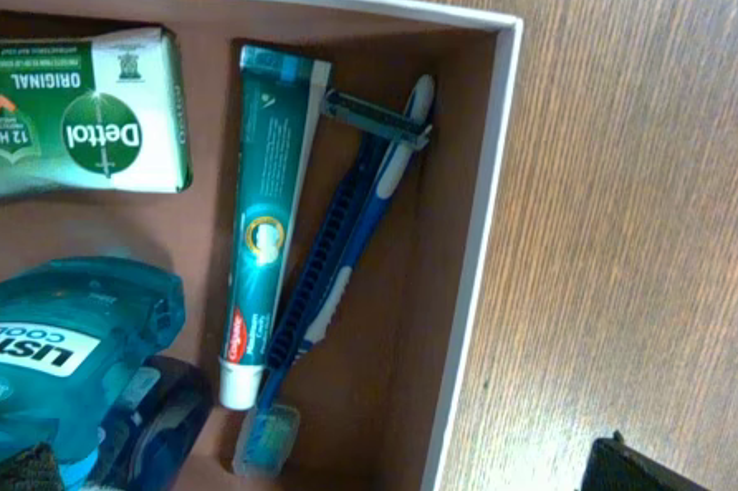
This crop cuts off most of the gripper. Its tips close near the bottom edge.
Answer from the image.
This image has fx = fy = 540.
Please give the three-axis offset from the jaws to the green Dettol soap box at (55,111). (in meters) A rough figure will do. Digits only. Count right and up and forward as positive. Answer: (-0.09, +0.04, +0.12)
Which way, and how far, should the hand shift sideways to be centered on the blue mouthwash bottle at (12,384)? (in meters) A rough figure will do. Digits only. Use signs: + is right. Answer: -0.08
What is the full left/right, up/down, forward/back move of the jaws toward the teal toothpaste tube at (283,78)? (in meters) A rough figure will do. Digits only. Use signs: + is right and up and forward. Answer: (-0.02, +0.05, +0.14)
